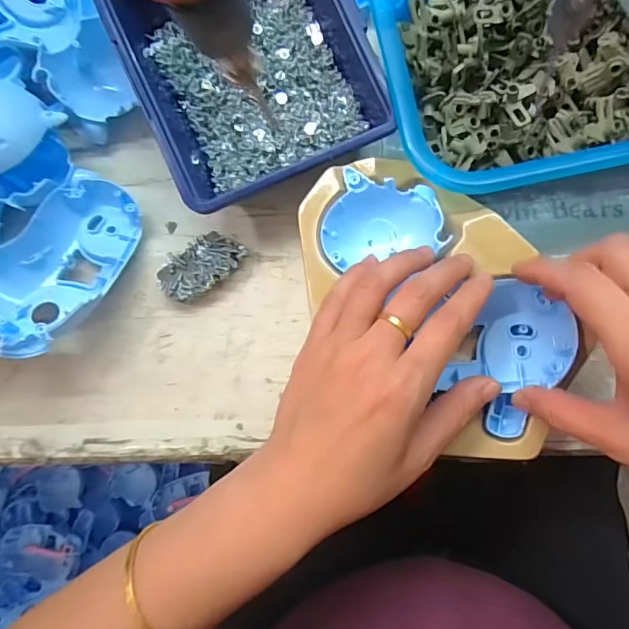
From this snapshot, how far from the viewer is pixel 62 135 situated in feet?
1.178

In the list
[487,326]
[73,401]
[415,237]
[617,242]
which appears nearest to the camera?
[617,242]

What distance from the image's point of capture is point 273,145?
1.065ft

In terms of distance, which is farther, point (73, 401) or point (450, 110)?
point (73, 401)

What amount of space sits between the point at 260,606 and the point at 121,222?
329mm

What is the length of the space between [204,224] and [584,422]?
27.8cm

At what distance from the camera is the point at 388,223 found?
0.296 meters

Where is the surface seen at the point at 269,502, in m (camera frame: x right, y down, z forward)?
(-0.019, 0.086, 0.222)

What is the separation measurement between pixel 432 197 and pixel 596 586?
343 millimetres

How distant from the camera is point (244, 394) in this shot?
0.324m

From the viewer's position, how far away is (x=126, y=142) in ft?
1.192

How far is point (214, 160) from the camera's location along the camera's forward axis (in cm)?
32.7

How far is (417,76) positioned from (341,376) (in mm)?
214

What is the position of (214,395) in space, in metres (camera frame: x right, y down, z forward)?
(-0.065, 0.053, 0.324)

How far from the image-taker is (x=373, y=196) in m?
0.286

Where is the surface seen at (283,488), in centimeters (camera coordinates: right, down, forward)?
(-1.3, 7.9, 22.2)

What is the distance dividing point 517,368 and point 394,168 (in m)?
0.142

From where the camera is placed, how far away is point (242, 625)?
1.361 ft

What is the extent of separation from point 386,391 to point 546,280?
0.096 metres

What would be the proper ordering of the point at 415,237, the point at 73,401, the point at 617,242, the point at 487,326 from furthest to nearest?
1. the point at 73,401
2. the point at 415,237
3. the point at 487,326
4. the point at 617,242

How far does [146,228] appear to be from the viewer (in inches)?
13.53

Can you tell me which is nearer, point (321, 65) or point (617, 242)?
point (617, 242)

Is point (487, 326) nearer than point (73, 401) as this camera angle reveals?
Yes
